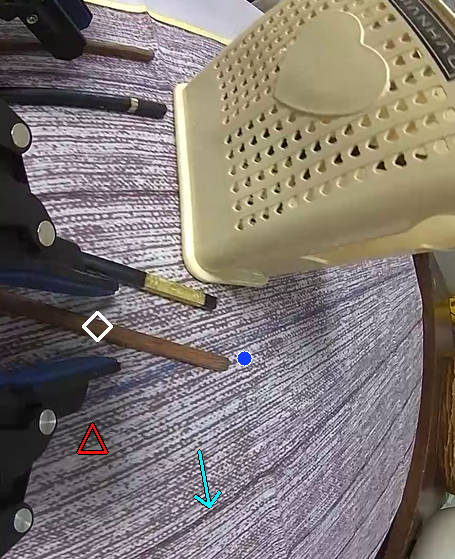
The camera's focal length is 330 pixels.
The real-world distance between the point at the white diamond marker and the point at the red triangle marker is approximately 0.045m.
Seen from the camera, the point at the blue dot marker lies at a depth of 0.174m.
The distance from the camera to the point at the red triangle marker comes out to 0.109m.
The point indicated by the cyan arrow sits 0.138m from the camera.
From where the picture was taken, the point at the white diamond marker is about 0.119m away.
